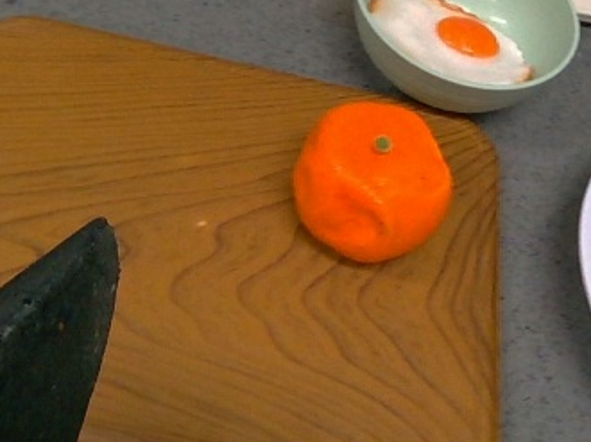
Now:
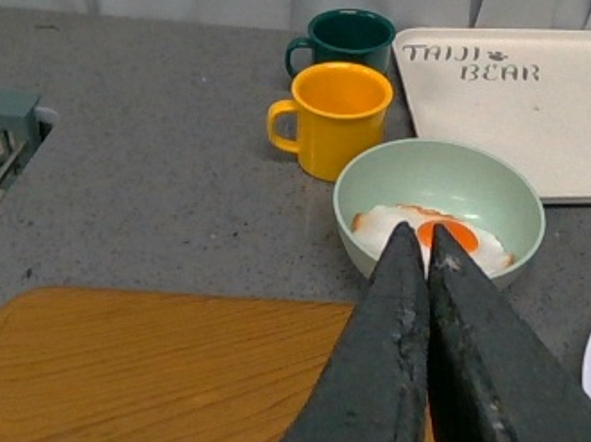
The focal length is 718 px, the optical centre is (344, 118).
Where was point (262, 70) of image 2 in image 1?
out of view
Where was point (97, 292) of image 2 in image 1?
[85, 32]
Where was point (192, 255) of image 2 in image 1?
[191, 8]
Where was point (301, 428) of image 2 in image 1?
on the gripper
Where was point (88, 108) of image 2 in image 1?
out of view
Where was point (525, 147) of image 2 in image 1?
out of view
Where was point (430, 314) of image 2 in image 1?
on the gripper
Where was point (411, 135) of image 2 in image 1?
out of view
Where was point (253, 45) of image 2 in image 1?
out of view
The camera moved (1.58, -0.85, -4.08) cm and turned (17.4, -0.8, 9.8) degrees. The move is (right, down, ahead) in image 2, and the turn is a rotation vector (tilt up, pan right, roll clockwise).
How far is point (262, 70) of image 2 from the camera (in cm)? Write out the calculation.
In image 1: out of view, so can't triangulate
Depth by eye ~ 70.6 cm
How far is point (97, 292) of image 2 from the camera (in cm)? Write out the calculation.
In image 1: (85, 32)
Lens distortion: small
Corrected for the turn = (85, 32) rotated by (-17.4, 0.8, -9.8) degrees = (99, 296)
Disparity in y = 296 - 292 = 4 px, too small to triangulate
Depth by eye ~ 44.0 cm
